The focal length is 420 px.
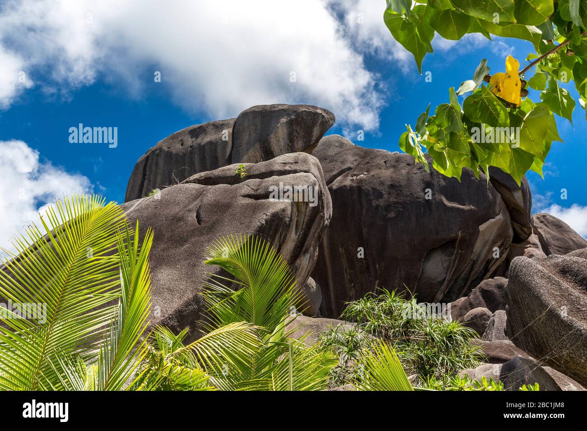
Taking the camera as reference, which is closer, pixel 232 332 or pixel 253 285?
pixel 232 332

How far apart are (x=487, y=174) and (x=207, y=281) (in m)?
6.17

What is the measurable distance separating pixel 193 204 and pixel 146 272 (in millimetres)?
6769

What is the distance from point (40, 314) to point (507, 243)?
1781 centimetres

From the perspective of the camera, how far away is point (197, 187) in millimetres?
9531

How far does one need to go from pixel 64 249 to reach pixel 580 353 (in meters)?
4.60

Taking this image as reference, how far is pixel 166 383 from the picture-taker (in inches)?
89.6

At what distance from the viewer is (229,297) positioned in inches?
144

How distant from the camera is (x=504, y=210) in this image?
16.4m

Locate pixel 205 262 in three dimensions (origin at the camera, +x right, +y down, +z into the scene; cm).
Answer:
(-83, 45, 397)

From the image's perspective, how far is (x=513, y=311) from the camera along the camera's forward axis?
5.42m

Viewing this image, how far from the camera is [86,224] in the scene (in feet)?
7.02

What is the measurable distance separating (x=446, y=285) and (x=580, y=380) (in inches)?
465

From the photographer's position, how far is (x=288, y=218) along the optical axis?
27.6 ft

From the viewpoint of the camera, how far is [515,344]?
17.9ft

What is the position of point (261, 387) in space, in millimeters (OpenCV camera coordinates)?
(-214, 1143, 2768)

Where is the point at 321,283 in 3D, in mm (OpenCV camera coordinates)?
(1053, 2595, 15859)

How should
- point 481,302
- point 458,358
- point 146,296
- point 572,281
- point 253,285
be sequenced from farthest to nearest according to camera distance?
point 481,302
point 458,358
point 572,281
point 253,285
point 146,296

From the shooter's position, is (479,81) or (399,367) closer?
(479,81)

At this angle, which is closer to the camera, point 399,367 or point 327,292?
point 399,367

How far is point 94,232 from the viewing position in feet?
7.06

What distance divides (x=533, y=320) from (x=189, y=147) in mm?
14784

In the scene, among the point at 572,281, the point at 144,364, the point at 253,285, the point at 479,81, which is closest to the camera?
the point at 479,81
